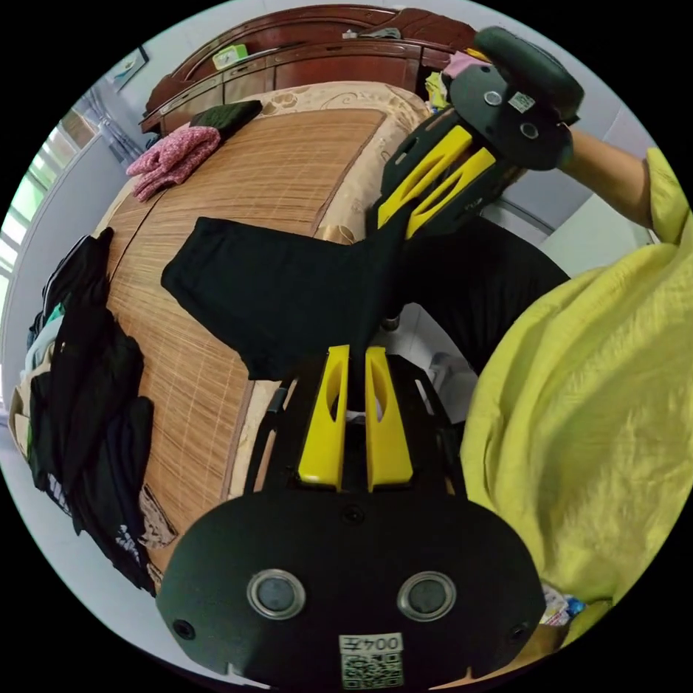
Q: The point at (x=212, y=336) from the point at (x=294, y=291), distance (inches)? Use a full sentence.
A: Measured in 3D, the distance from the point at (x=212, y=336) to the point at (x=294, y=291) is 6.0 in.
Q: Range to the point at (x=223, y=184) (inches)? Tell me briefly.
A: The point at (x=223, y=184) is at a depth of 14.7 in.
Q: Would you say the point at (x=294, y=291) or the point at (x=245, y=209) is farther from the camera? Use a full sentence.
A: Comparing the point at (x=245, y=209) and the point at (x=294, y=291), the more distant object is the point at (x=245, y=209).
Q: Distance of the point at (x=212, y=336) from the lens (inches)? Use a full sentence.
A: The z-distance from the camera to the point at (x=212, y=336) is 11.4 in.
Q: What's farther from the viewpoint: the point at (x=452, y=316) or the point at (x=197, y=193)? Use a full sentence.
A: Comparing the point at (x=452, y=316) with the point at (x=197, y=193), the object at greater depth is the point at (x=197, y=193).
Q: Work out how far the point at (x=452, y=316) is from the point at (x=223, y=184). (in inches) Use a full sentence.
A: distance from the point at (x=452, y=316) to the point at (x=223, y=184) is roughly 23.6 in
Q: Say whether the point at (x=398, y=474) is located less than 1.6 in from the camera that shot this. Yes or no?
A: No.
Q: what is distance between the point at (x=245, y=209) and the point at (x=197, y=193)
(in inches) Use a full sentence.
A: distance from the point at (x=245, y=209) to the point at (x=197, y=193) is roughly 9.5 in
